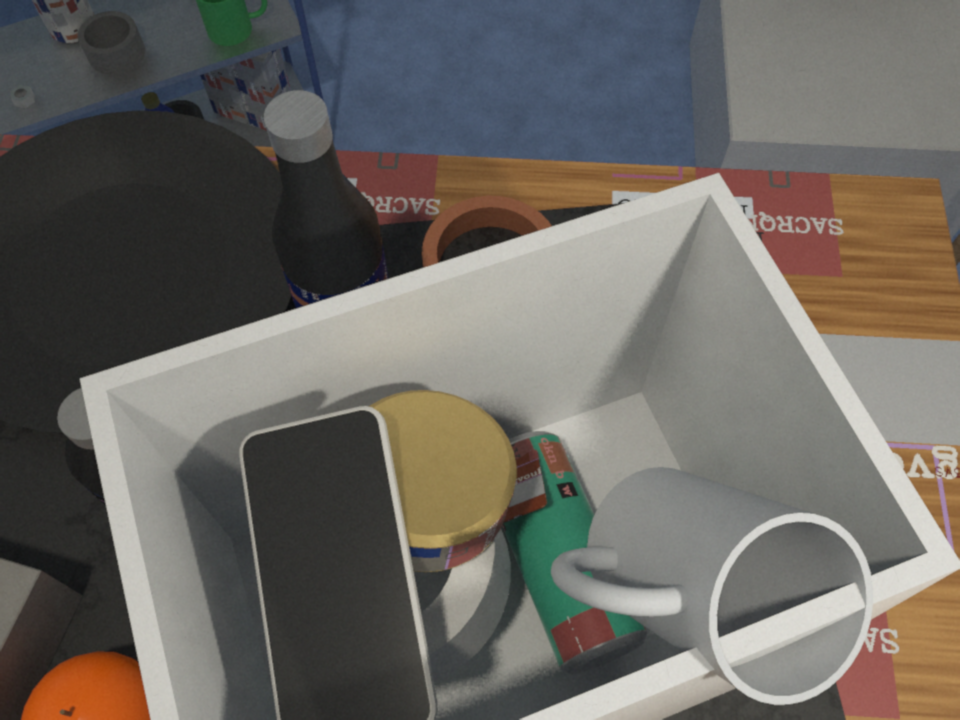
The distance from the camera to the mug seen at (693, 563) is 13.6 in.
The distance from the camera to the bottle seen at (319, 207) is 19.2 in.
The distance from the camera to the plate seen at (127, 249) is 26.9 in.
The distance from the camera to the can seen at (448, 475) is 17.3 in.
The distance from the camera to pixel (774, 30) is 66.1 in.
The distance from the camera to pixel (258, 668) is 20.8 in.
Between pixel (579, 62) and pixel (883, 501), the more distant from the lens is pixel (579, 62).
